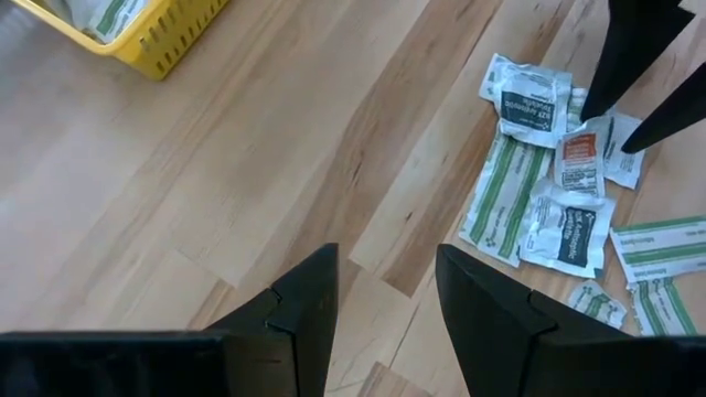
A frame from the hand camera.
What's the depth to the yellow bin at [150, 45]? In inches, please.
Answer:
7.4 inches.
What's the depth to the green-and-white strip packet at [660, 247]? In inches, please.
Answer:
8.9 inches.
Relative to the hand, does the green-and-white strip packet at [660, 247] fall on the left or right?
Answer:
Right.
Must the end effector translate rightward to align with the yellow bin?
Answer:
No.
